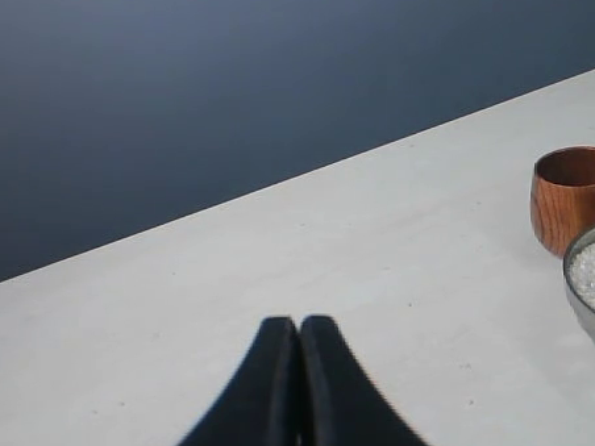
<question>How far away does the cup at <579, 195> sit from the point where this was shot (cm)?</question>
<answer>Approximately 51.0 cm.</answer>
<question>Is it the point at <500, 400> or the point at <486, 250> that's farther from the camera?</question>
<answer>The point at <486, 250>.</answer>
